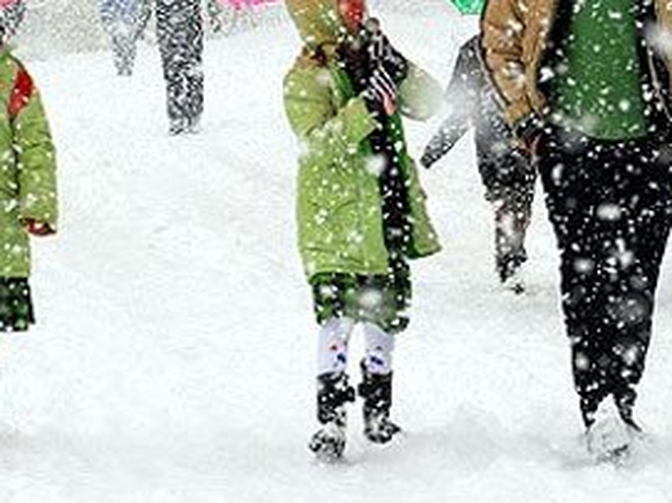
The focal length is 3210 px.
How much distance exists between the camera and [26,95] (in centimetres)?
1154

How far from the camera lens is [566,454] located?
35.6 ft

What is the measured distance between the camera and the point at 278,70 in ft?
159

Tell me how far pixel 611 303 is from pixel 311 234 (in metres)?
1.07

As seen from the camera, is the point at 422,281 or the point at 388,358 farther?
the point at 422,281

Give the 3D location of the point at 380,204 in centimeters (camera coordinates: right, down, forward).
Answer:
(15, -16, 1108)

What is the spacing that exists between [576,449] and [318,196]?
1236mm

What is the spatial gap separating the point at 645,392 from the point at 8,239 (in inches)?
119

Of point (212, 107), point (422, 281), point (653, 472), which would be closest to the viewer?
point (653, 472)

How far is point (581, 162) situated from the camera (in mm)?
10531

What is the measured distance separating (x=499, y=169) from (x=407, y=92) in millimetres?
6311

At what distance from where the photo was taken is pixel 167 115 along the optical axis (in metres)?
34.4

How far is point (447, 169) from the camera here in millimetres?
27899

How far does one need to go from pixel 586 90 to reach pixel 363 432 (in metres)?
1.92

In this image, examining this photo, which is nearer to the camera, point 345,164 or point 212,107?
point 345,164

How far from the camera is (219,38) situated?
221 feet

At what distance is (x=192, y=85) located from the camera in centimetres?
3252

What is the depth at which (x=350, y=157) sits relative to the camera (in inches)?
433

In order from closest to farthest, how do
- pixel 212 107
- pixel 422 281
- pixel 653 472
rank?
pixel 653 472
pixel 422 281
pixel 212 107

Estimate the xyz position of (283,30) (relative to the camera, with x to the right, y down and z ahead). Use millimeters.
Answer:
(-1051, -4451, 64731)

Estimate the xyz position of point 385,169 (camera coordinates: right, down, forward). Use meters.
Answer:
(0.17, -0.28, 11.17)

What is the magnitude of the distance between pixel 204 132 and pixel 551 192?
22.5 meters

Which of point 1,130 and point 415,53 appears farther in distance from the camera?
point 415,53
